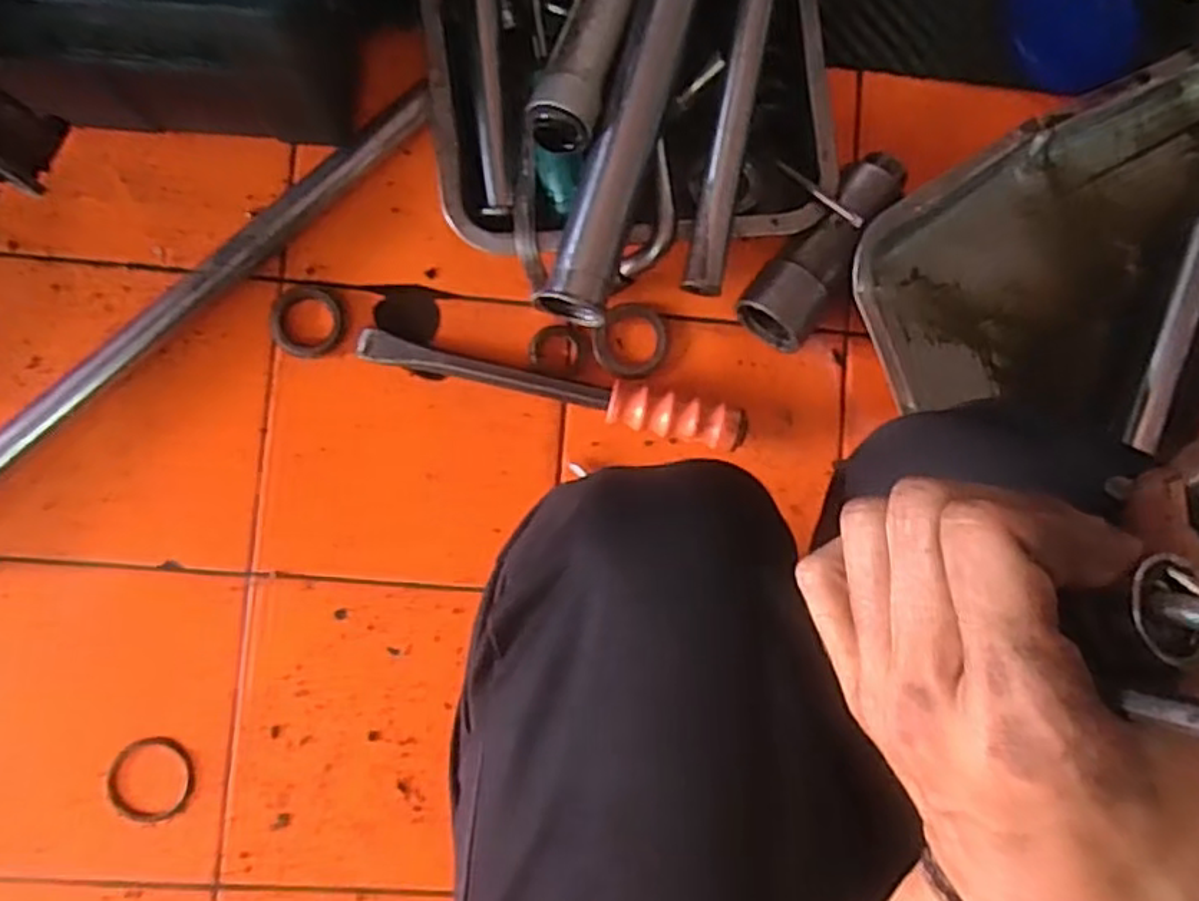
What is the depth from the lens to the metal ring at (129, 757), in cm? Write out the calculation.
Edge pixels: (105, 780), (196, 780)
Actual span across the line of sight ≈ 5.9 cm
Span in pixels = 196 − 105 = 91 px
Focal length ≈ 830 px
Depth = focal length × actual span ÷ span in pixels = 830 × 5.9 ÷ 91 = 53.8 cm
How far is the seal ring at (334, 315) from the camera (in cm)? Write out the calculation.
Edge pixels: (270, 321), (347, 321)
Actual span across the line of sight ≈ 5.2 cm
Span in pixels = 347 − 270 = 77 px
Depth = focal length × actual span ÷ span in pixels = 830 × 5.2 ÷ 77 = 56.1 cm
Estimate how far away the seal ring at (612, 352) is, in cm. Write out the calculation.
Edge pixels: (591, 340), (669, 340)
Actual span across the line of sight ≈ 5.5 cm
Span in pixels = 669 − 591 = 78 px
Depth = focal length × actual span ÷ span in pixels = 830 × 5.5 ÷ 78 = 58.5 cm
